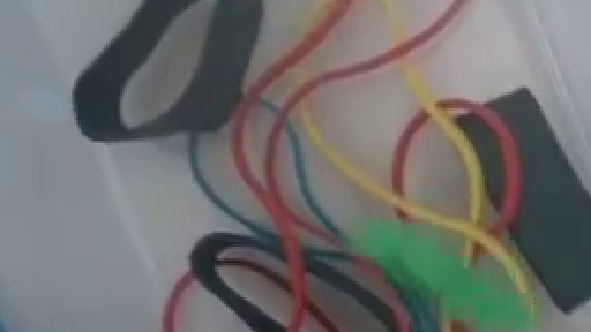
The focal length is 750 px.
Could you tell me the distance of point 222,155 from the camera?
0.680ft

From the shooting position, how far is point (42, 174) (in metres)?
0.219

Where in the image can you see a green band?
(449,289)

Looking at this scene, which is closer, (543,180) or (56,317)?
(543,180)

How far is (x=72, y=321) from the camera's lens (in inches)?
8.46

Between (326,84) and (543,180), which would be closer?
(543,180)

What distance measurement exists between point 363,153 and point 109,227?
2.87 inches

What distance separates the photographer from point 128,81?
19.8 cm

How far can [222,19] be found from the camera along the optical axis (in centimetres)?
19.4

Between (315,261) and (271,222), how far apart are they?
16mm

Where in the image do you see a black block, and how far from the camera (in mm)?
(552, 197), 180 mm

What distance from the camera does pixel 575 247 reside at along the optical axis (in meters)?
0.178

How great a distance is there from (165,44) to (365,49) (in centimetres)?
5.4

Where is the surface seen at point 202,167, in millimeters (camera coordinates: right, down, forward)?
(-24, 1, 208)

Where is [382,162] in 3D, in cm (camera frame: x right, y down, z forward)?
(2.3, -0.1, 19.7)

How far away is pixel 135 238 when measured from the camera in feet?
0.695

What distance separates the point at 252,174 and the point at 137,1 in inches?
2.23

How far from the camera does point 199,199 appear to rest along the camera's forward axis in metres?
0.208
